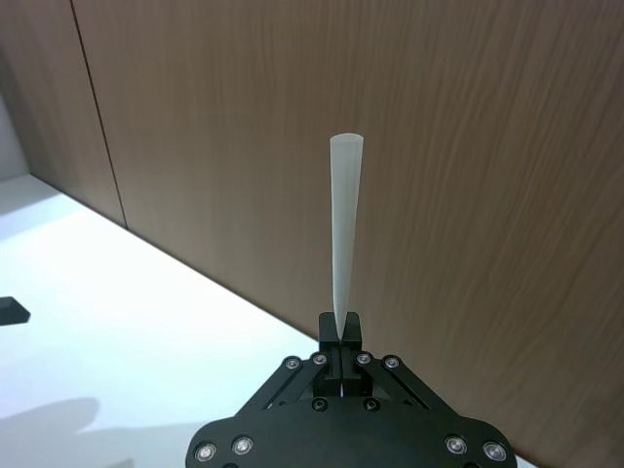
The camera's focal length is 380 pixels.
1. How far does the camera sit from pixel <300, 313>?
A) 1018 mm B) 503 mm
B
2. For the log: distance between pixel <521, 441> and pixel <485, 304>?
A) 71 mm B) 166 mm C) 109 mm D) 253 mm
B
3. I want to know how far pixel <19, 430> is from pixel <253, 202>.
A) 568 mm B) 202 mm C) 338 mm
C
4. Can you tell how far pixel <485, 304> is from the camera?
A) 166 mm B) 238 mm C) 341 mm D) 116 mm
C
